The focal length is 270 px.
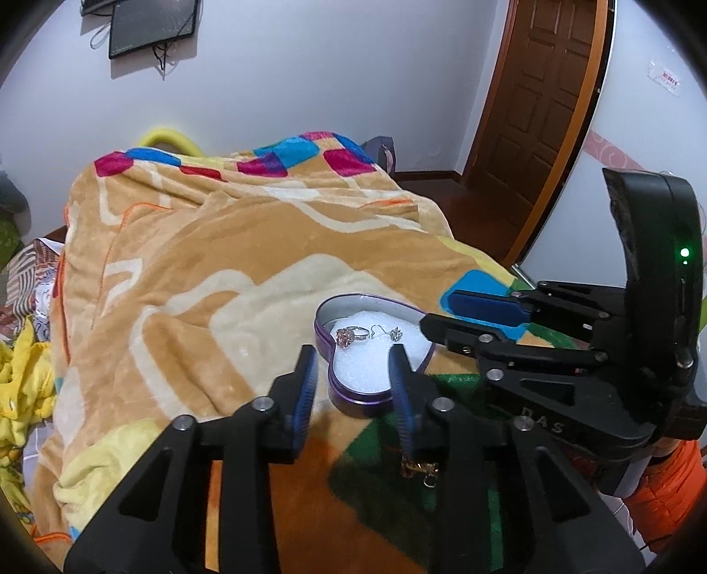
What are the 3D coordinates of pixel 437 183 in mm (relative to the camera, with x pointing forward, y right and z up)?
(1982, 658, 802)

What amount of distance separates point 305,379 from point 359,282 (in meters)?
0.193

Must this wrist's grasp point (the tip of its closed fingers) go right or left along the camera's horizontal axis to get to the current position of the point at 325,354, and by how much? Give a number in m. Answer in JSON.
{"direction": "left", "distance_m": 0.023}

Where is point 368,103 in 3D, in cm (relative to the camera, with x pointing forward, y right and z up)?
(129.6, 8.3, 103.2)

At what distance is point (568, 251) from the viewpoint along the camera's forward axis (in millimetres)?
897

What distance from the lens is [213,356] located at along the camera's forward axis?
0.196 meters

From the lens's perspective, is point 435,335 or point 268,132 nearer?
point 435,335

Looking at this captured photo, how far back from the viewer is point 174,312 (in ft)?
0.708

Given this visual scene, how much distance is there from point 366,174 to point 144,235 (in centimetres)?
50.9

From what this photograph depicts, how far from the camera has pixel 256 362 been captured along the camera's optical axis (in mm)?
203

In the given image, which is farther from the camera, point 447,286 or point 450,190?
point 450,190

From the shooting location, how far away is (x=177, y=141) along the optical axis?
918mm

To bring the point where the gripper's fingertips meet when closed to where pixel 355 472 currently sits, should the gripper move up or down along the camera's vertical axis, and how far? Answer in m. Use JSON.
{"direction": "down", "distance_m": 0.090}

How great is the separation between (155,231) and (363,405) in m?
0.380

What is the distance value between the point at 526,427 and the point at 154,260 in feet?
1.133

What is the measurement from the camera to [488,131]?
1616 mm

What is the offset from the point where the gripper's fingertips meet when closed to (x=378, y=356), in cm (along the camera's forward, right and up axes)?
(7.2, 1.9, -2.0)

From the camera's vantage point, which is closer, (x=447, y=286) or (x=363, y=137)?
(x=447, y=286)

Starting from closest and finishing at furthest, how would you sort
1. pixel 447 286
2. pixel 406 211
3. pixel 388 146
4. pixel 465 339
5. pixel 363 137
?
pixel 465 339 < pixel 447 286 < pixel 406 211 < pixel 388 146 < pixel 363 137

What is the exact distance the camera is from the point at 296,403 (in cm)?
7.9

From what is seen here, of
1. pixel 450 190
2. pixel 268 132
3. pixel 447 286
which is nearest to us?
pixel 447 286

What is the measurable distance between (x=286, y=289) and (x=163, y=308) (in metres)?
0.129

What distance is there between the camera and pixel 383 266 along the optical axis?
30.3 cm

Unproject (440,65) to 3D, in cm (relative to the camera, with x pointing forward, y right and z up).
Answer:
(125.1, 55.5, 140.8)

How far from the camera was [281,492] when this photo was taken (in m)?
0.126

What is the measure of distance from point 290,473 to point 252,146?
140.9 cm

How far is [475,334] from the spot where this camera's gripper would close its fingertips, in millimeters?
65
